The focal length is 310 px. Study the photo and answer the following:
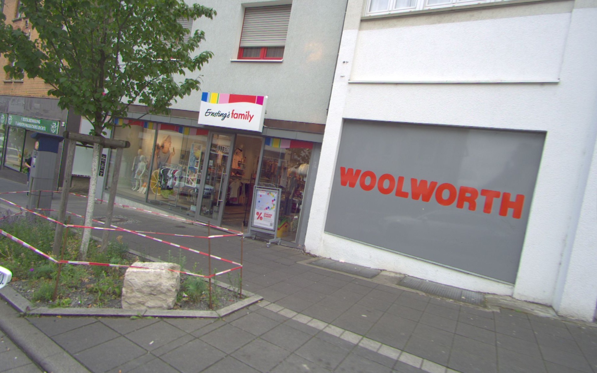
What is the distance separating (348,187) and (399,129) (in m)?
1.52

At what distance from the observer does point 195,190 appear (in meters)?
10.1

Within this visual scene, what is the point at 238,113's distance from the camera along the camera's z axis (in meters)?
7.55

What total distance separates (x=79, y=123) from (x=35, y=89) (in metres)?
3.89

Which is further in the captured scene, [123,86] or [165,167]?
[165,167]

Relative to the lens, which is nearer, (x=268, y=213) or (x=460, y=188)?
(x=460, y=188)

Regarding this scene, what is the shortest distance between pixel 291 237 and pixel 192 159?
3.77 meters

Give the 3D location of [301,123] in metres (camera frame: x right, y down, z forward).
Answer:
(0.03, -1.69, 7.52)

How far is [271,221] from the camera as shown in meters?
7.25

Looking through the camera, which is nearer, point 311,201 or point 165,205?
point 311,201

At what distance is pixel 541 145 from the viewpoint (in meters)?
4.89

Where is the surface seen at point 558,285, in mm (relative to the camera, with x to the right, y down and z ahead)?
(3949, 1327, 4681)

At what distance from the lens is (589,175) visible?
4333 mm

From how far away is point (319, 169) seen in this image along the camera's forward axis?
22.2 ft

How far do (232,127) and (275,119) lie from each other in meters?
1.09

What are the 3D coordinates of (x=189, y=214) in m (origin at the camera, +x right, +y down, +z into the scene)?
(-3.21, 0.54, 8.95)

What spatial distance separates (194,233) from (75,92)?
451 cm

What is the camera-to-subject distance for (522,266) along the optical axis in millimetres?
4878

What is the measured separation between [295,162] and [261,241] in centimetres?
1156

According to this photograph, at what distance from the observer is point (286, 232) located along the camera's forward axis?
8679mm

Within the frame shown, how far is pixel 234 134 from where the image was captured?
813 centimetres

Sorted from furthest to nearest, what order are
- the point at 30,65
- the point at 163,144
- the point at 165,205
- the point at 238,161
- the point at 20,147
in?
the point at 20,147 > the point at 238,161 > the point at 163,144 > the point at 165,205 > the point at 30,65

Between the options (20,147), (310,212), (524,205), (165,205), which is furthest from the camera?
(20,147)
